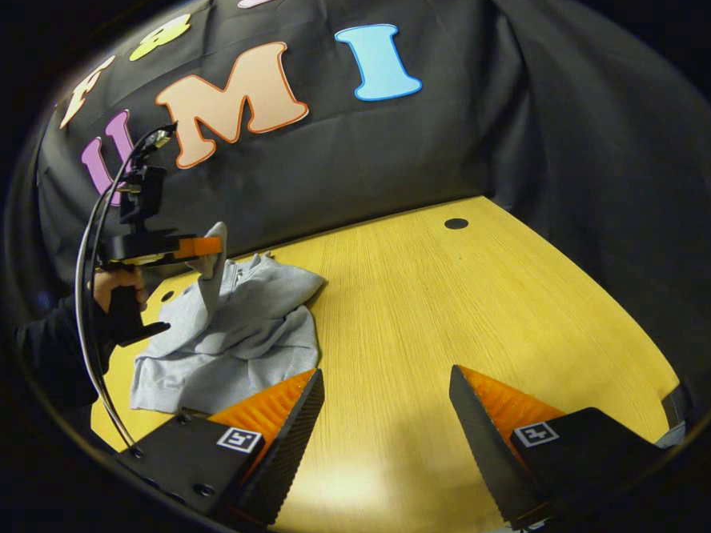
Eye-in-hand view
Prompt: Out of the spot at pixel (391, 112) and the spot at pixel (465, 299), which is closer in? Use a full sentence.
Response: The nearer to the camera, of the spot at pixel (391, 112) and the spot at pixel (465, 299), is the spot at pixel (465, 299).

